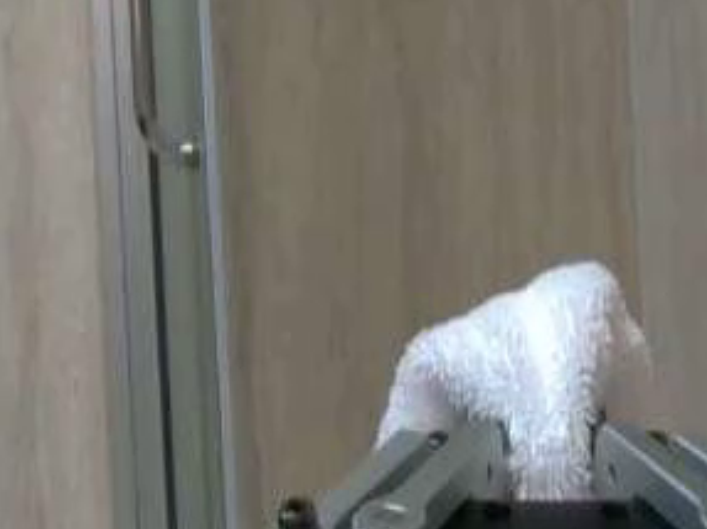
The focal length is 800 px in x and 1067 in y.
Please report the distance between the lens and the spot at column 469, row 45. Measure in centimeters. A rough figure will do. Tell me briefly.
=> The spot at column 469, row 45 sits about 126 centimeters away.
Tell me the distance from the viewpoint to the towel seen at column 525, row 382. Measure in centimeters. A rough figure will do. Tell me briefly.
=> Roughly 18 centimeters from the viewpoint.
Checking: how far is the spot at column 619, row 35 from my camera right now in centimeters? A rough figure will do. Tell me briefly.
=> It's 134 centimeters away.
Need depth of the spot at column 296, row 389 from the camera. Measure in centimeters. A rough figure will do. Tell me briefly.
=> The spot at column 296, row 389 sits about 120 centimeters away.
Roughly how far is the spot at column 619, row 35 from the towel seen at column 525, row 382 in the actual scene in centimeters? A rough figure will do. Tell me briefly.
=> Approximately 127 centimeters.
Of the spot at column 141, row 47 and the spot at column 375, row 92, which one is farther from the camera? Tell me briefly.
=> The spot at column 375, row 92 is further.
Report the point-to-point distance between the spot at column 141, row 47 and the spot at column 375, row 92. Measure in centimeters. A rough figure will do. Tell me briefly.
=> I'd say 57 centimeters.
